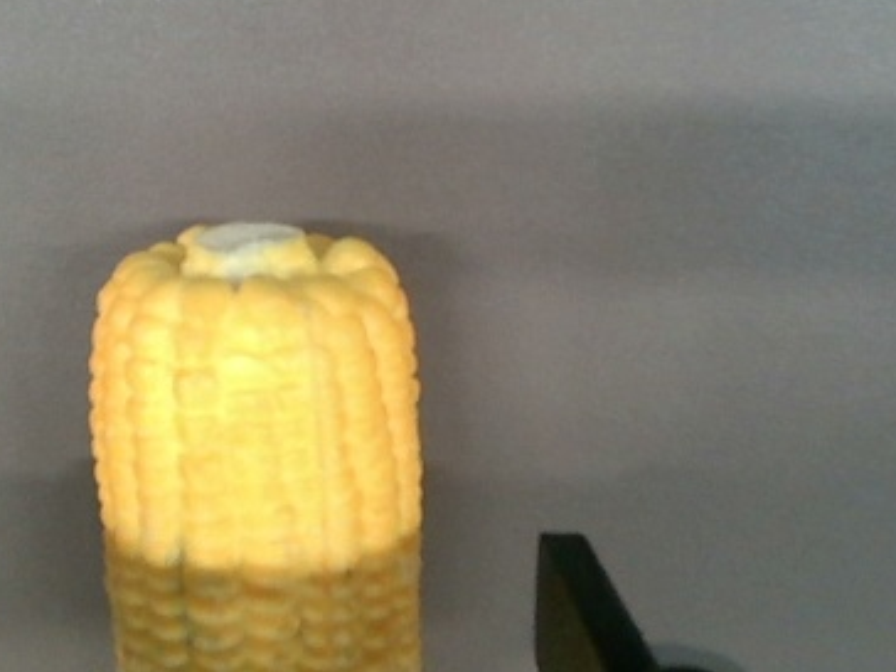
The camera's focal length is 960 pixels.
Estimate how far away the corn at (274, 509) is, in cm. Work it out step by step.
True span ≈ 4.6 cm
Edges: (102, 509), (419, 509)
Span in the image = 419 - 102 = 317 px
Distance = focal length · true span / span in the image = 960 · 4.6 / 317 = 13.9 cm
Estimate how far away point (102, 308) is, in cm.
14.3
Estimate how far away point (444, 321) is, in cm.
17.3
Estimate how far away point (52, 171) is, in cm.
17.0
